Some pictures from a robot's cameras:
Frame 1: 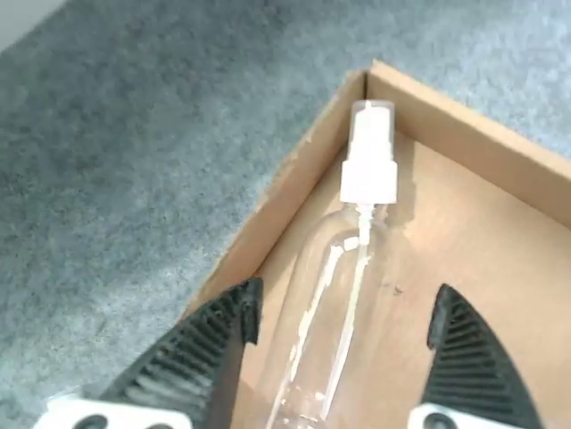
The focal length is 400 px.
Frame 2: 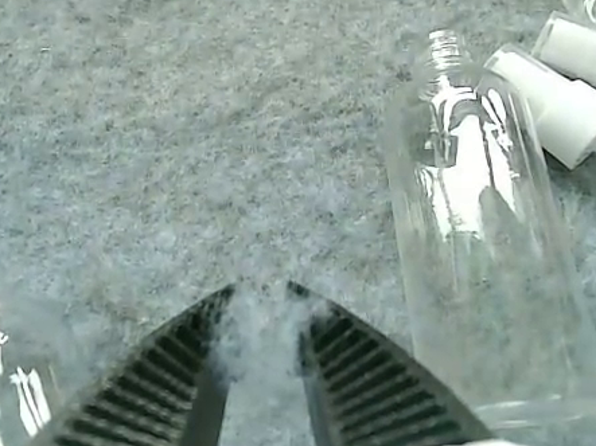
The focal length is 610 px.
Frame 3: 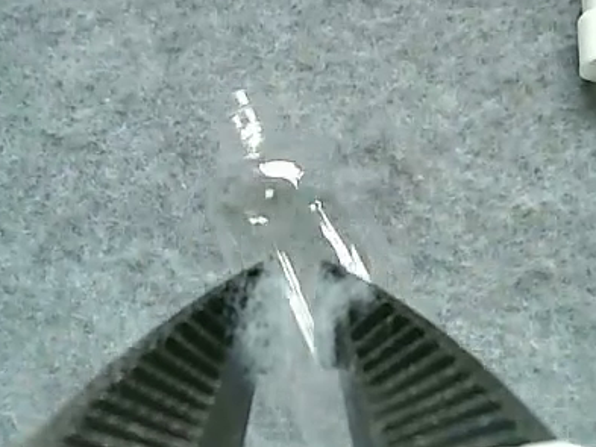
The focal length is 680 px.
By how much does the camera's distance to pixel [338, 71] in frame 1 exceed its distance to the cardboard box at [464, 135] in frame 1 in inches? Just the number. 1.8
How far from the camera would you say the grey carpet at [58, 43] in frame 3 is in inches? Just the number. 9.2
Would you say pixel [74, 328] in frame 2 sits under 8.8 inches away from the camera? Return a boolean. true
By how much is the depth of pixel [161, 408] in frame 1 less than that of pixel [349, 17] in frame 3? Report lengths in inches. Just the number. 5.5
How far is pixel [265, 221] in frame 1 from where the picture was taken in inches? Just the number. 6.6
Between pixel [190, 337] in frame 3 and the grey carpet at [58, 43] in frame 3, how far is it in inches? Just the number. 6.3
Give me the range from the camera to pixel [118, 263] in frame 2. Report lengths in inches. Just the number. 7.2
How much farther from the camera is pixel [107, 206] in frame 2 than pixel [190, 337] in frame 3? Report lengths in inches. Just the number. 3.0
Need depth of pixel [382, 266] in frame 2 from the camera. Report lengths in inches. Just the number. 7.1
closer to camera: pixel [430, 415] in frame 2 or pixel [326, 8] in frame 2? pixel [430, 415] in frame 2
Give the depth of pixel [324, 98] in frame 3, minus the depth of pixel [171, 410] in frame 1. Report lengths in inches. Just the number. 5.4
